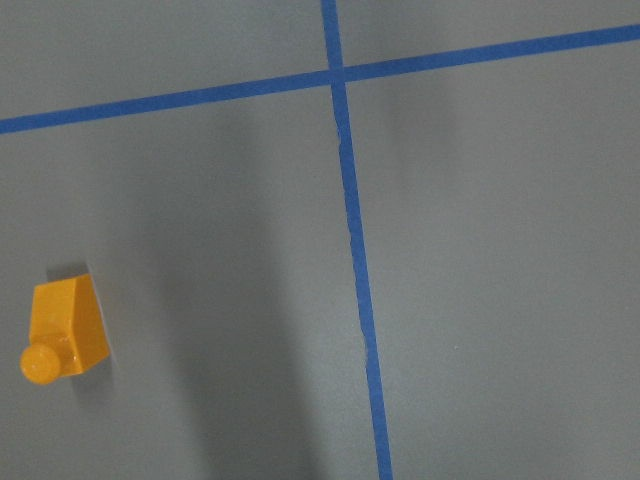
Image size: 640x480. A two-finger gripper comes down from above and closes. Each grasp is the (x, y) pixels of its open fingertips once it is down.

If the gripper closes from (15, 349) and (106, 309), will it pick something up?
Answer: Yes

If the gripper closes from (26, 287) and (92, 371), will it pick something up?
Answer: No

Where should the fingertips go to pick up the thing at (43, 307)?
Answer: [[12, 345], [108, 314]]

